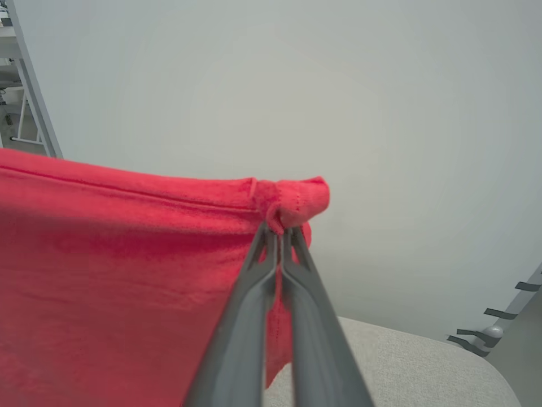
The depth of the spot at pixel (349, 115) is forty-eight centimetres.
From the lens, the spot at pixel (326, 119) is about fifty centimetres away.
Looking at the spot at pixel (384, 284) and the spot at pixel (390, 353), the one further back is the spot at pixel (384, 284).
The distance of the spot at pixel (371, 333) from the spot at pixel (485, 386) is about seventeen centimetres.
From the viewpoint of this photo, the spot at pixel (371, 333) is forty-six centimetres away.
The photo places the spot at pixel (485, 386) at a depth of forty centimetres.
